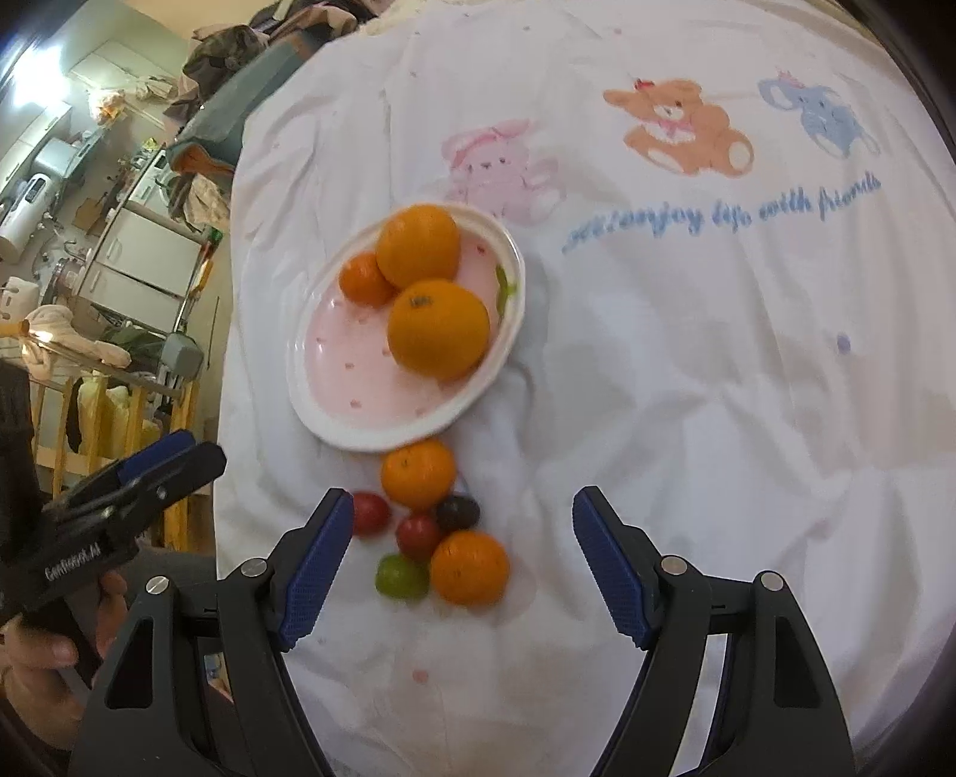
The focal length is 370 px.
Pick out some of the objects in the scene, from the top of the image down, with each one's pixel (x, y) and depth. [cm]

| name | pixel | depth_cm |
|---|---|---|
| orange fruit | [420, 242] | 22.6 |
| orange fruit | [361, 280] | 25.8 |
| orange fruit | [440, 330] | 19.8 |
| pink and white plate | [346, 385] | 27.2 |
| orange fruit | [417, 476] | 19.9 |
| red fruit | [372, 513] | 22.0 |
| green fruit | [455, 513] | 19.8 |
| red fruit | [418, 536] | 19.7 |
| orange fruit | [469, 568] | 17.2 |
| green fruit | [397, 577] | 19.5 |

